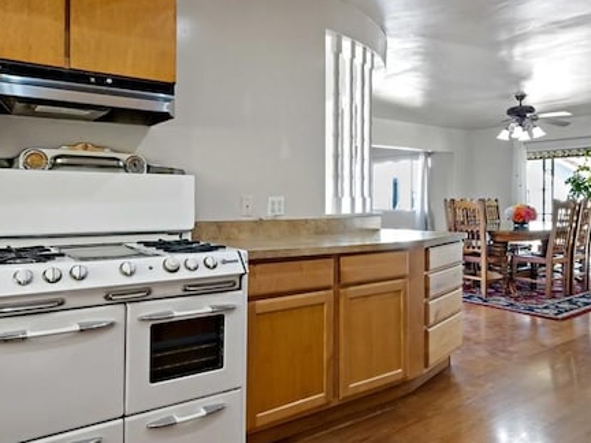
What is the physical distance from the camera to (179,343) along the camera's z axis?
1846mm

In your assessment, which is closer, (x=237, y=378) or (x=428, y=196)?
(x=237, y=378)

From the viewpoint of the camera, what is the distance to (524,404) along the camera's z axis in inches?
107

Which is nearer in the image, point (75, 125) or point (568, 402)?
point (75, 125)

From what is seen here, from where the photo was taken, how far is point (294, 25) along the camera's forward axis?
9.79 ft

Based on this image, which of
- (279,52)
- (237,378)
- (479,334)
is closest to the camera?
(237,378)

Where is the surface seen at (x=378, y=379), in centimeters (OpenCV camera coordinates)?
(42, 79, 254)

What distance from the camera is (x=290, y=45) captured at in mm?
2978

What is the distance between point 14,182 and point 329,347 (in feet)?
4.95

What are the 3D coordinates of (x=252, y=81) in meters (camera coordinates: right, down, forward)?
(-0.24, -0.80, 2.81)

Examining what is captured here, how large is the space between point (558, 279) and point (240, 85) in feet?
17.8

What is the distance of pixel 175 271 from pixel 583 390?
2.48 metres

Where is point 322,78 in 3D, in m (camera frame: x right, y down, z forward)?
(0.17, -0.90, 3.14)

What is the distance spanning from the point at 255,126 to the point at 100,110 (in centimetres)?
97

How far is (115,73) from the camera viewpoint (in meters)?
2.03

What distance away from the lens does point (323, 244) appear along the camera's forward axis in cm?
237

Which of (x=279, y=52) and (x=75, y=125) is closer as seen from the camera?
(x=75, y=125)

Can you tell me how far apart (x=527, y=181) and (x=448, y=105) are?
2.46 metres

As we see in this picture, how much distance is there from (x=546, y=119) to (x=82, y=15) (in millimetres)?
5515

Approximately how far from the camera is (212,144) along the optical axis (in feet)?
8.70

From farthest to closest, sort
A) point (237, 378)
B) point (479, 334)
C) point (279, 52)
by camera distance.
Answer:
point (479, 334)
point (279, 52)
point (237, 378)

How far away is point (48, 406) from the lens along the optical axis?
158 centimetres

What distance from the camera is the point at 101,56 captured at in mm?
2006
